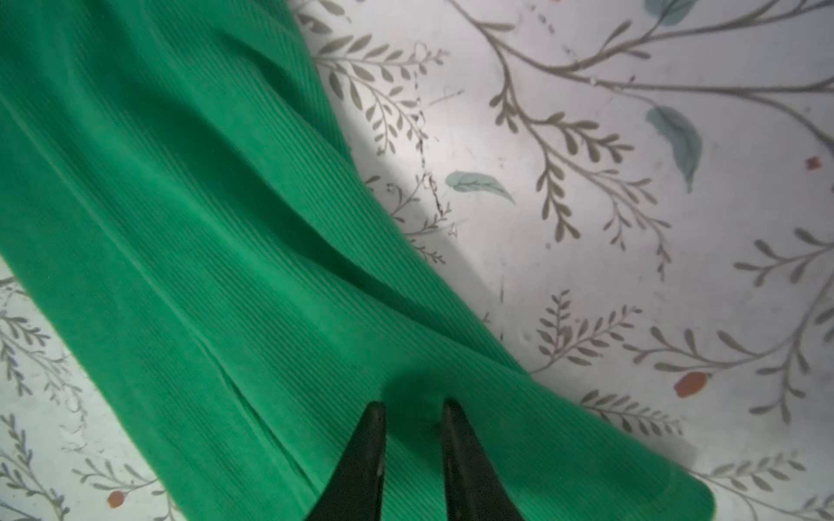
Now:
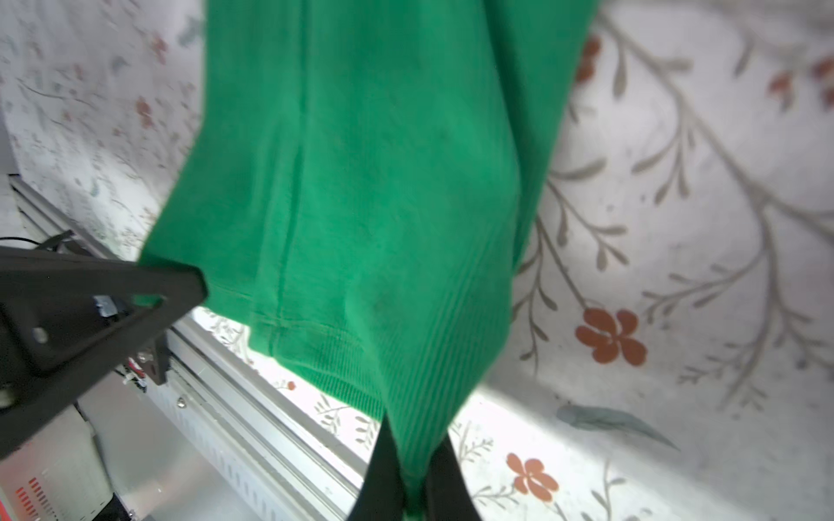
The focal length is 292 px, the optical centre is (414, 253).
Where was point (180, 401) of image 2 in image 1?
out of view
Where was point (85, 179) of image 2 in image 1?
out of view
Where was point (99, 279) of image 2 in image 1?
moved
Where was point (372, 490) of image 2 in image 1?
on the gripper
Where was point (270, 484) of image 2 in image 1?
out of view
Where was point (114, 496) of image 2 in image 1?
out of view
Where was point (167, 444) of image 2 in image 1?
out of view
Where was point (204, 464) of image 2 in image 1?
out of view
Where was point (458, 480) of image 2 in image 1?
on the gripper
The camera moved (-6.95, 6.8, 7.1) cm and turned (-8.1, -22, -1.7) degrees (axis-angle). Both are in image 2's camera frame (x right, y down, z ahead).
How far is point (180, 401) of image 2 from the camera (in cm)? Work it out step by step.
Same point in image 1: out of view, so can't triangulate
Depth ≈ 26.0 cm
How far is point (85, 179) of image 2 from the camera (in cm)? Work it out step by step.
Same point in image 1: out of view, so can't triangulate
Depth ≈ 26.9 cm
